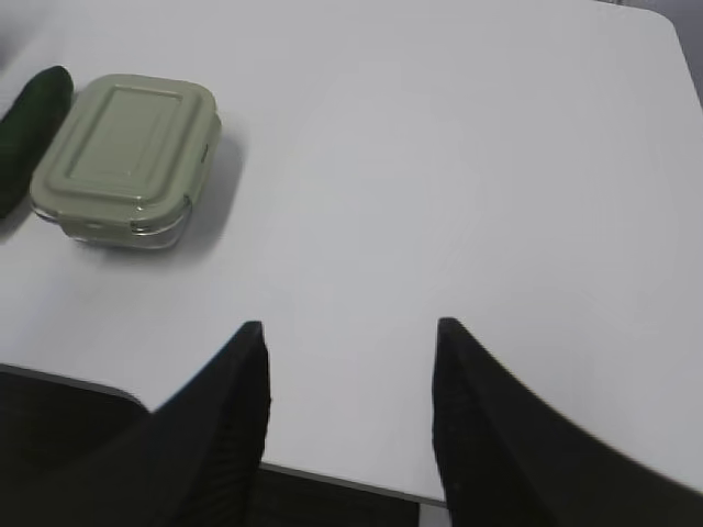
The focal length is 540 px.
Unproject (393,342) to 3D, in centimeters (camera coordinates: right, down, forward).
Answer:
(2.7, 6.6, 36.4)

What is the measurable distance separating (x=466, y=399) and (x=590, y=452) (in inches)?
0.96

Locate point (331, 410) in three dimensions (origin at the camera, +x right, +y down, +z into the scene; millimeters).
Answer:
(-14, 103, 333)

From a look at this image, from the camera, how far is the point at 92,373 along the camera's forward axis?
0.333m

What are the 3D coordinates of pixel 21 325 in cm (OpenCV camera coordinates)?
(-21.4, 5.3, 35.0)

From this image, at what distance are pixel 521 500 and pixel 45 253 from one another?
0.394m

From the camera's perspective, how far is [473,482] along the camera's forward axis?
8.9 centimetres

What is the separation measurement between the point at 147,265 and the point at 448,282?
216 millimetres

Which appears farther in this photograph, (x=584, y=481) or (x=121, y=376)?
(x=121, y=376)

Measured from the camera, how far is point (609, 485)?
0.207ft

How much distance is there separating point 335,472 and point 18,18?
51.0cm

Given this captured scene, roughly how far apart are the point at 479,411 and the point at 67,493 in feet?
0.190

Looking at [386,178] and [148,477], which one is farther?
[386,178]

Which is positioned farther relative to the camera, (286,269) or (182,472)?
(286,269)

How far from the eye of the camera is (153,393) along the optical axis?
329mm

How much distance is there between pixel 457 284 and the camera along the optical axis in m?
0.394

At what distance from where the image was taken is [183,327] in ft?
1.174

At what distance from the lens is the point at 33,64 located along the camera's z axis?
19.16 inches

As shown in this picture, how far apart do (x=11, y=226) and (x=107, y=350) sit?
128mm

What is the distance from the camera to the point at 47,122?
41.7 cm

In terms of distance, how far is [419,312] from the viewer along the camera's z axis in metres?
0.379
